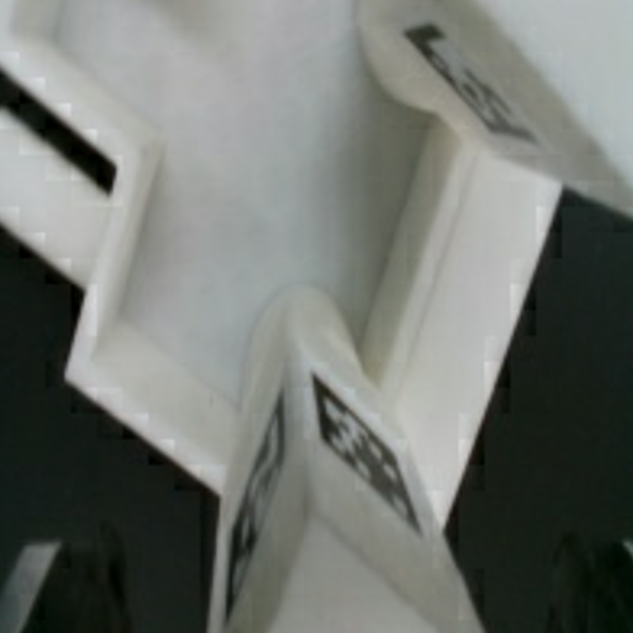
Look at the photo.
### Need depth of pixel (224, 156) from the camera. (in millimetres) Roughly is fine.
138 mm.

### Give the depth of pixel (205, 579) relative to the camera. (in millimetres) Roughly is fine.
157 mm.

### Need depth of pixel (69, 311) from the camera. (in millimetres) Roughly is fine.
142 mm.

